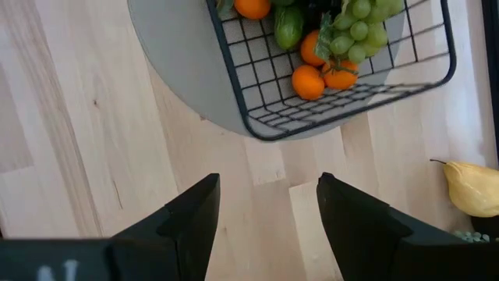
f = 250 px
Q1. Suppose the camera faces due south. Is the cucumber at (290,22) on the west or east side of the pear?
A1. east

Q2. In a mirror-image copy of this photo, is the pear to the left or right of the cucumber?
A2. left

